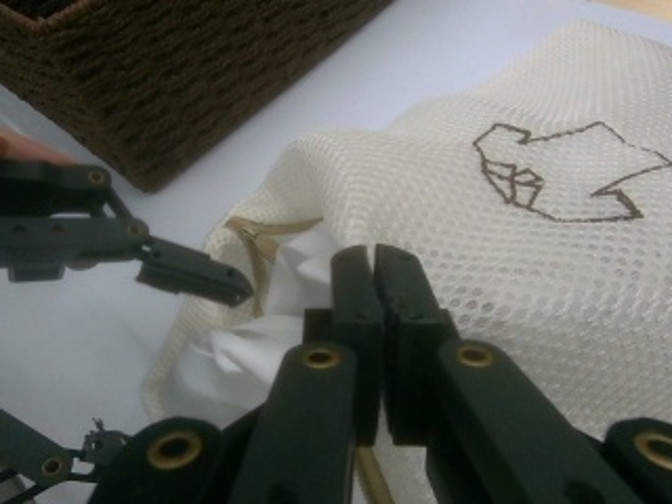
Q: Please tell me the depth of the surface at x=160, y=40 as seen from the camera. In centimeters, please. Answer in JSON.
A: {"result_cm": 25.8}
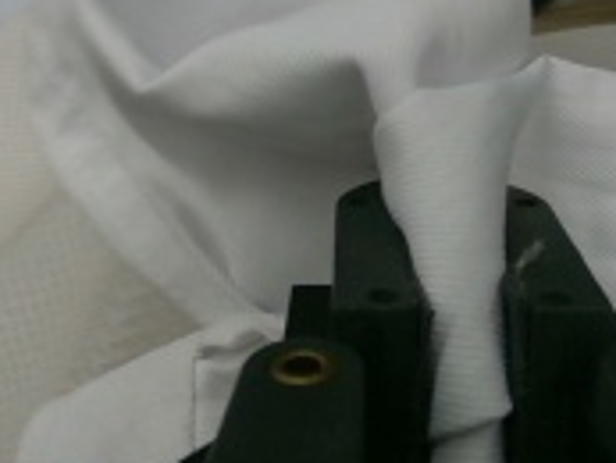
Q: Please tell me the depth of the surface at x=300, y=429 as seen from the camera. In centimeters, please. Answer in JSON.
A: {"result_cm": 6.2}
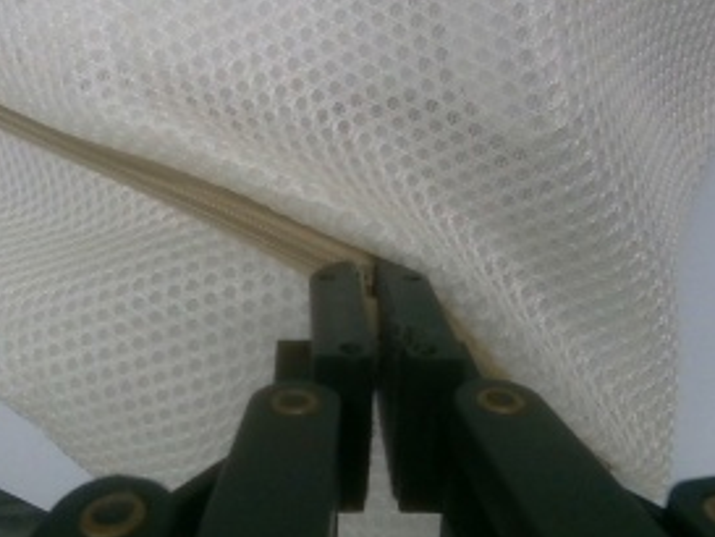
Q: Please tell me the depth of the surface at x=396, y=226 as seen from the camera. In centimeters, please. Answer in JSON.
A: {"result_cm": 10.2}
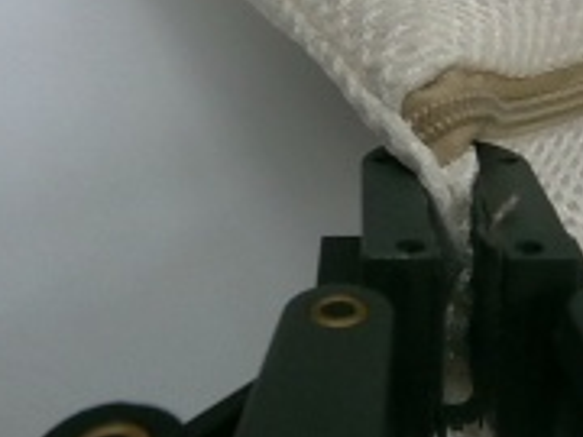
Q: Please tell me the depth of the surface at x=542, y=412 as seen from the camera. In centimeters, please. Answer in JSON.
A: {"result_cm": 7.9}
